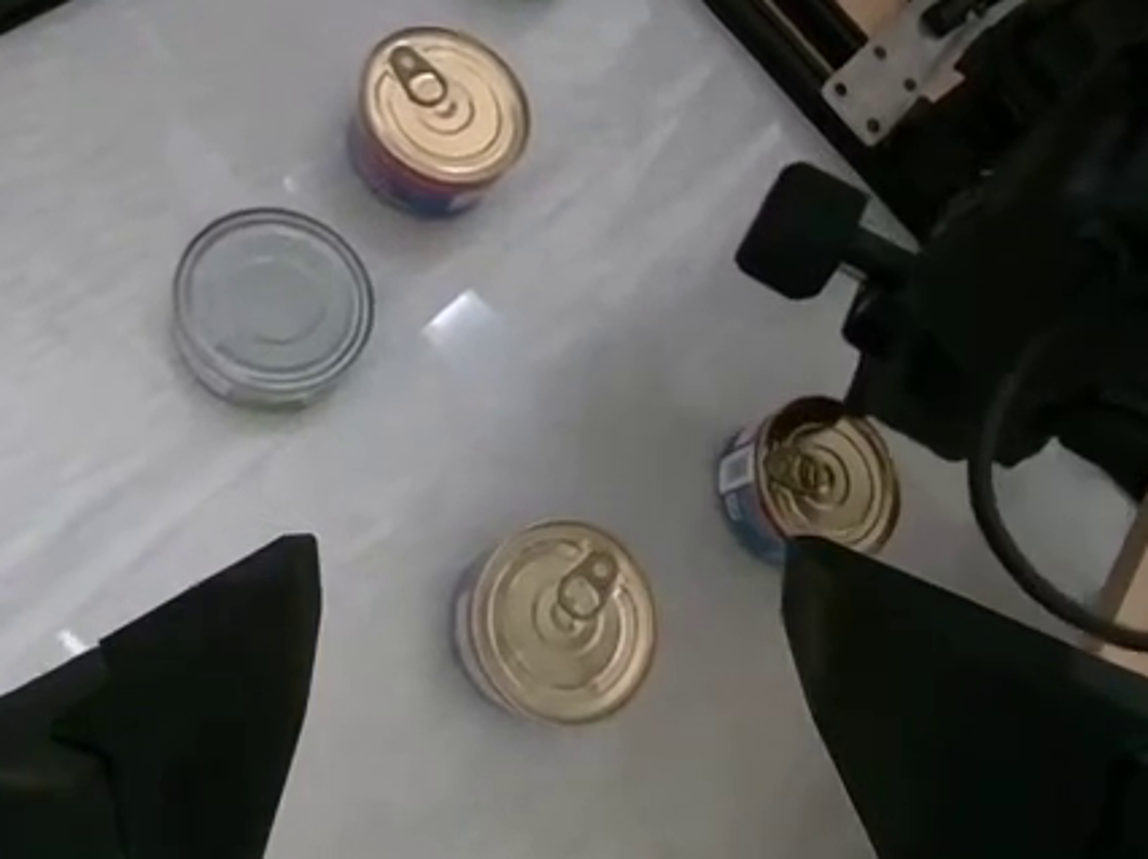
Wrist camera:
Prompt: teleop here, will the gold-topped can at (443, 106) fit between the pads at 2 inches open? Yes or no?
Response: no

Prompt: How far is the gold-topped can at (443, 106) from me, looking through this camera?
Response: 42.5 centimeters

